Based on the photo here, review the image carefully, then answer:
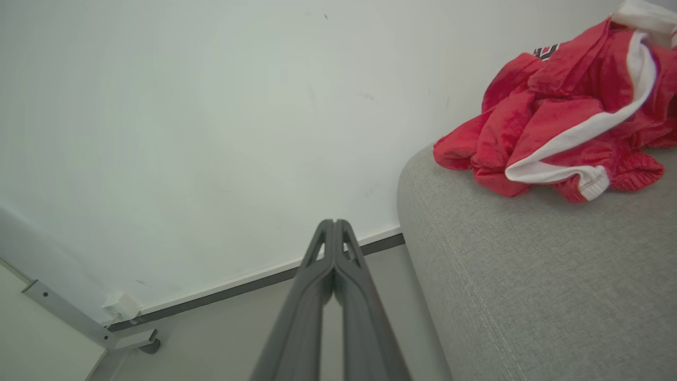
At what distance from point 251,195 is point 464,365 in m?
0.59

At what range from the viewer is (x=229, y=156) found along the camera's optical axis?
626 millimetres

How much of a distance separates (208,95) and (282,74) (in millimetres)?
167

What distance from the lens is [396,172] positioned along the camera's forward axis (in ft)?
2.12

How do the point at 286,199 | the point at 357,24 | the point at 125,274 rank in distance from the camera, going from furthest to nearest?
1. the point at 125,274
2. the point at 286,199
3. the point at 357,24

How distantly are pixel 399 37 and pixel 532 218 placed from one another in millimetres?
429

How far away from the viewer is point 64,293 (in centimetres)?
90.8

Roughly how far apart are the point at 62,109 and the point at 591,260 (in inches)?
36.94

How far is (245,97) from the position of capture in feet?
1.81

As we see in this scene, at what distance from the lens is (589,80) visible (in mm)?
203

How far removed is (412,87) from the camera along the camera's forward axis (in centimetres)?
53.9

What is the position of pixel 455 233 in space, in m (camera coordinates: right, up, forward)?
(0.134, -0.026, 0.290)

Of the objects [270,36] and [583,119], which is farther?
[270,36]

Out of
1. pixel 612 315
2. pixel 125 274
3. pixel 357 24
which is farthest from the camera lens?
pixel 125 274

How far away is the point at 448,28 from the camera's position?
1.576ft

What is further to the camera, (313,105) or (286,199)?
(286,199)

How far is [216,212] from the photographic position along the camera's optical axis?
2.345 ft

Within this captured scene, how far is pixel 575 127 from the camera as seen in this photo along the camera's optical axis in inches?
7.47

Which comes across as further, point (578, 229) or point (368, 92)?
point (368, 92)

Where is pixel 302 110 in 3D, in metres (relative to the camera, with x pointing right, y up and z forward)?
(-0.074, 0.219, 0.567)

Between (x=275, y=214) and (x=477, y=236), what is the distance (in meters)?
0.55

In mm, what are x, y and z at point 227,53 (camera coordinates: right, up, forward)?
(-215, 311, 507)

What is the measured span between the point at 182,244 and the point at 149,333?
306mm
